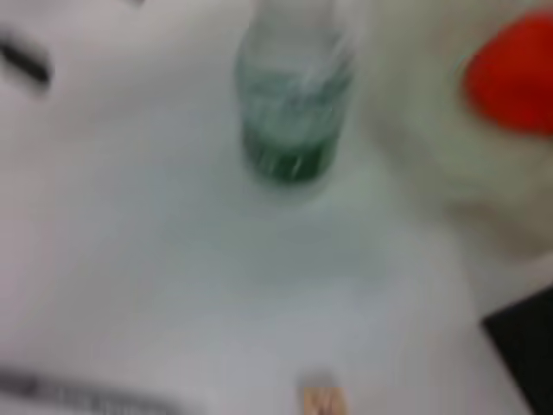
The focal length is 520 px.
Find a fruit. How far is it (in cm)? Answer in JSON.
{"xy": [514, 73], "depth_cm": 33.8}
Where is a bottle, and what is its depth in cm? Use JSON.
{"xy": [294, 113], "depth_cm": 25.3}
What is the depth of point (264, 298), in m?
0.330
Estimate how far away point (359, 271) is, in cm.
33.9
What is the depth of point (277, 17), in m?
0.207
